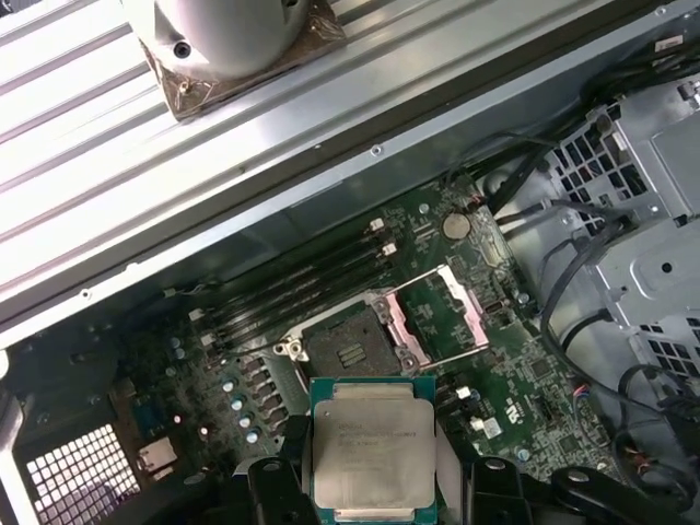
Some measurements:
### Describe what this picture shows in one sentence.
A gripper holds a computer processor in front of an open metal computer case, with a green motherboard and its open CPU socket in view.

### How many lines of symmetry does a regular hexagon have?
A regular hexagon has six lines of symmetry.

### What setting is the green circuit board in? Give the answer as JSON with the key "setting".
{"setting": "inside an open metal computer case"}

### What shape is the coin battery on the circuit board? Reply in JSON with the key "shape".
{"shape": "round"}

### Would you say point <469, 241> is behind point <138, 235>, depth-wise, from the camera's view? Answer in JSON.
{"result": true}

